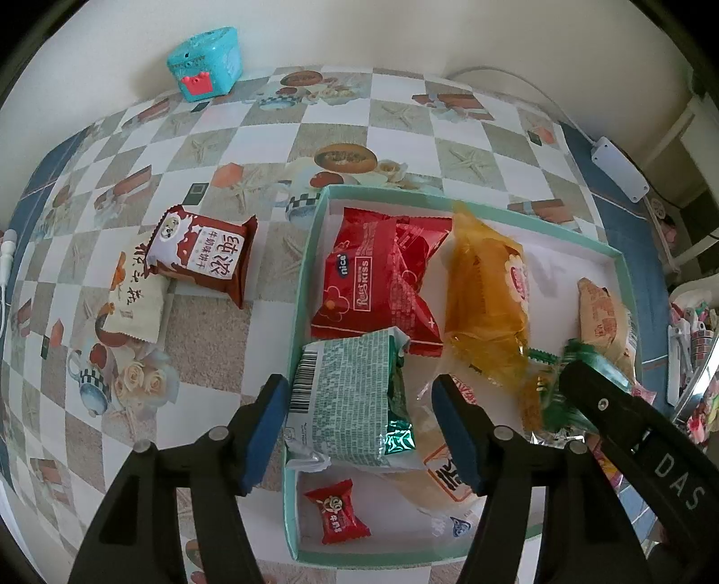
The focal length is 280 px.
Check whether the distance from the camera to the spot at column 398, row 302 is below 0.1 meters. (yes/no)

No

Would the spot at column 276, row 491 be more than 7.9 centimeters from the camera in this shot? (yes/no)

Yes

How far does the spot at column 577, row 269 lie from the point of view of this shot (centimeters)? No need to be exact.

20 centimeters

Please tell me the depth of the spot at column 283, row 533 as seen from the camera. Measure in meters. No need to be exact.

0.13 meters

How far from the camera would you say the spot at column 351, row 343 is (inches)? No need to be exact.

5 inches

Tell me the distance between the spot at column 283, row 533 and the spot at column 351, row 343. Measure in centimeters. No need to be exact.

14 centimeters

